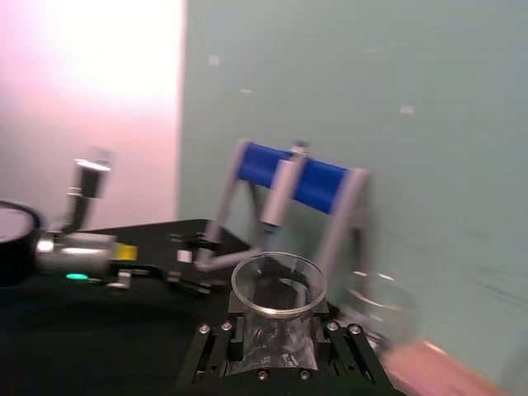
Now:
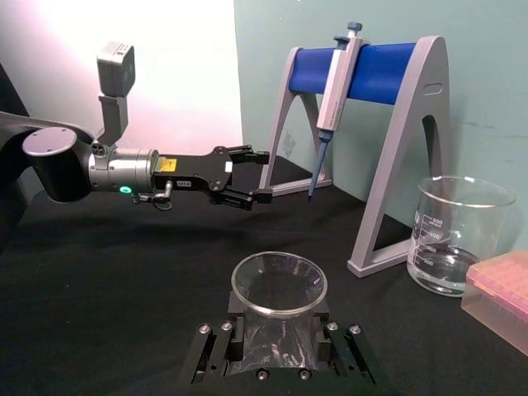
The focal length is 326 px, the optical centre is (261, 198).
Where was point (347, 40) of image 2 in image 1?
[296, 155]
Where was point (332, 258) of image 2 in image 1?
hidden
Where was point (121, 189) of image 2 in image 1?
[69, 275]
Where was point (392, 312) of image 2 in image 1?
out of view
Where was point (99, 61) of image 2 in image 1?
[79, 166]
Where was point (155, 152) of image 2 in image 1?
[115, 241]
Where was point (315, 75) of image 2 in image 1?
[263, 170]
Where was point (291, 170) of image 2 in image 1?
[228, 240]
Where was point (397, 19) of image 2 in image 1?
[332, 135]
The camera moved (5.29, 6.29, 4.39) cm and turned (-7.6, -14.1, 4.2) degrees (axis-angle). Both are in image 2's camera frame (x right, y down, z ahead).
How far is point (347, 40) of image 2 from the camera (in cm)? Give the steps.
Match in image 1: (296, 155)
Lens distortion: small
With the camera's turn undone = (296, 155) rotated by (7.6, 14.1, -4.2) degrees = (378, 100)
Shift in y = 100 - 40 = 60 px
Pixels from centre = 100 - 198 = -98 px
Depth = (focal length · move down - pixels from centre · move ahead) / shift = (326 · 6.29 - (-98) · 4.39) / 60 = (2050.54 - (-430.22)) / 60 = 2480.76 / 60 = 41.3 cm
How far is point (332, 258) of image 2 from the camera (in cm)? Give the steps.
Match in image 1: hidden, so can't triangulate
Depth by eye ≈ 44.3 cm
